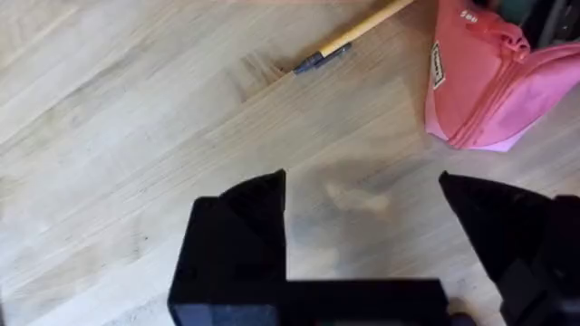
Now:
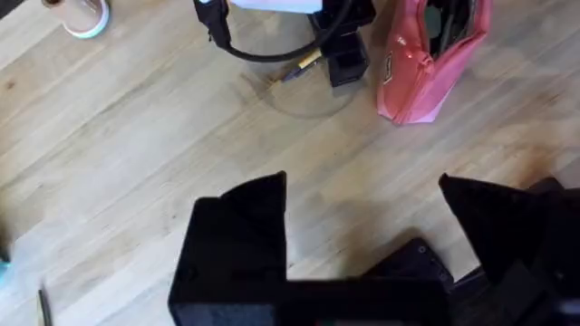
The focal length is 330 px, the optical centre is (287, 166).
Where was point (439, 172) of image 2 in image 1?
hidden
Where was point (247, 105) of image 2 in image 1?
[248, 101]
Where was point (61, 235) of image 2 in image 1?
[19, 242]
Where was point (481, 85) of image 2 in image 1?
out of view
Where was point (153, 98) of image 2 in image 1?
[131, 82]
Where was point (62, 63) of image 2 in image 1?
[28, 28]
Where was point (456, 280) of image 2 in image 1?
out of view
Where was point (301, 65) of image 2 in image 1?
[323, 52]
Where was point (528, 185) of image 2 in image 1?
out of view
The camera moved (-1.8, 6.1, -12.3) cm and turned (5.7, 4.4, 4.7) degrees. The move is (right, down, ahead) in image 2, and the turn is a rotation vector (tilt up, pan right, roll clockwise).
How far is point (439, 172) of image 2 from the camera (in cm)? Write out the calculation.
Same point in image 1: hidden, so can't triangulate
Depth ~ 43.4 cm
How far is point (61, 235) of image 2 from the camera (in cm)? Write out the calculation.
Same point in image 1: (19, 242)
Lens distortion: small
Without the rotation = (19, 242) rotated by (-5.7, -4.4, -4.7) degrees = (-27, 310)
Parallax in x = -27 - 61 = -88 px
Pixels from centre = -27 - 287 = -314 px
Depth = (focal length * move right - pixels from centre * move ahead) / parallax = (330 * (-1.8) - (-314) * (-12.3)) / (-88) = (-594 - 3862.2) / (-88) = -4456.2 / (-88) = 50.6 cm
